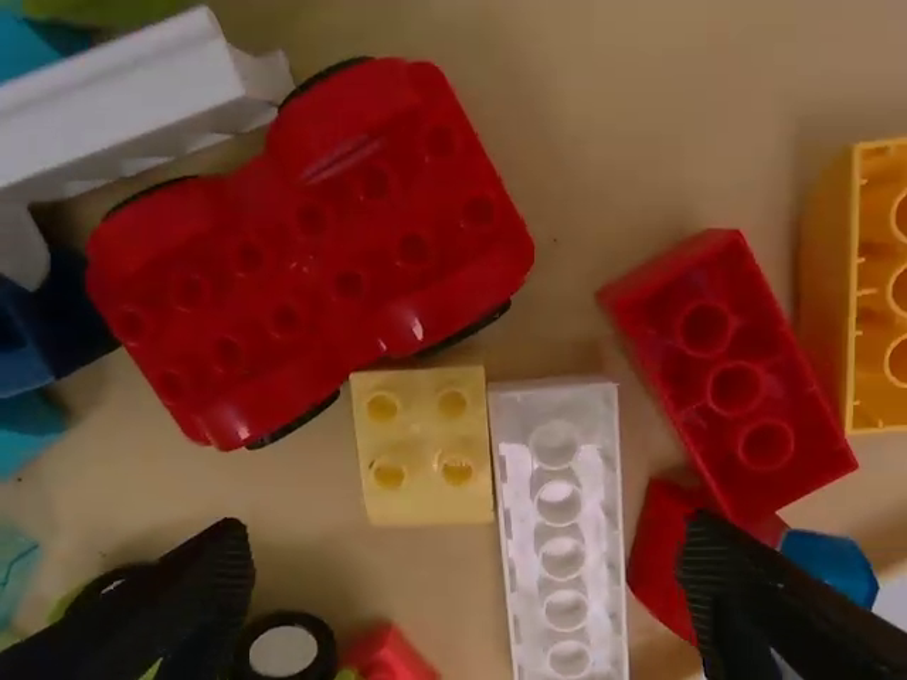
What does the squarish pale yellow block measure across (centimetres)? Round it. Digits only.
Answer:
3
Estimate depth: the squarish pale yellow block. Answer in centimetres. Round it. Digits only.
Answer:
13
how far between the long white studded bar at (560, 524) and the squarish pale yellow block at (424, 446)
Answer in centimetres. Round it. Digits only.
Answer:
4
